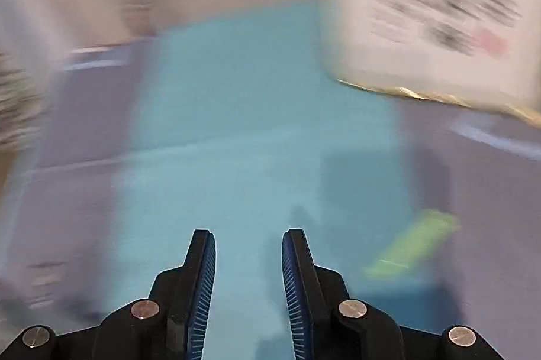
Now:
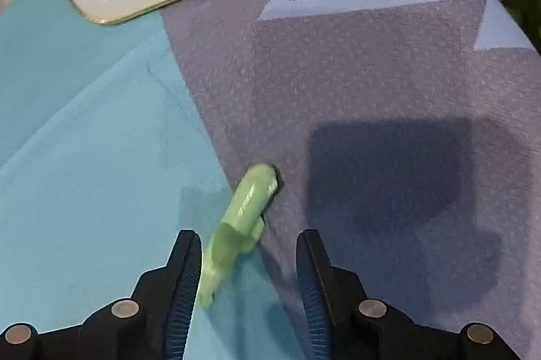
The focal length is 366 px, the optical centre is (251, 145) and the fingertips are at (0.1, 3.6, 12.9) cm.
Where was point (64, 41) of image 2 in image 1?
[298, 77]
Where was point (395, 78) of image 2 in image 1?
[513, 194]
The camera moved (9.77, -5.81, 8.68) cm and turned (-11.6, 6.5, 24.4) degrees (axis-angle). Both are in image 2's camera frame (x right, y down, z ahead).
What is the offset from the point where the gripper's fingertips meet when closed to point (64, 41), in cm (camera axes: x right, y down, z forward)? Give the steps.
In image 1: (298, 77)
Lens distortion: too large to triangulate
Depth by eye ≈ 23.2 cm
Right of the camera ≈ -13.5 cm
Down from the camera ≈ -7.5 cm
Offset = (right, down, depth) - fingertips = (-13.5, -7.5, 23.2) - (0.1, 3.6, 12.9) = (-13.6, -11.1, 10.3) cm
If I closed now, would that point be between the fingertips? no
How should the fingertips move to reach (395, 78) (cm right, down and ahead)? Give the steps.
In image 1: (513, 194)
Lens distortion: too large to triangulate
Depth by eye ≈ 14.6 cm
Right of the camera ≈ 6.1 cm
Down from the camera ≈ -2.9 cm
Offset = (right, down, depth) - fingertips = (6.1, -2.9, 14.6) - (0.1, 3.6, 12.9) = (6.0, -6.5, 1.7) cm
If I closed now, would that point be between the fingertips? no
